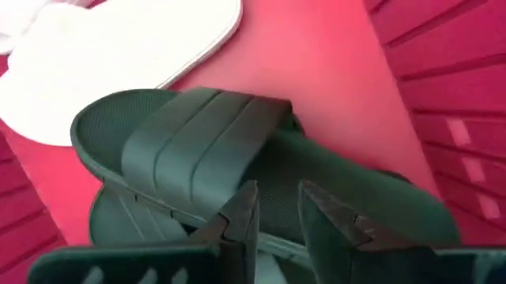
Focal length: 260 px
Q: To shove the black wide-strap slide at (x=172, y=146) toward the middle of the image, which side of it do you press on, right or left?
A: Left
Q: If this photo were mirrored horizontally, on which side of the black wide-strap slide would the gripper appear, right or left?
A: Left
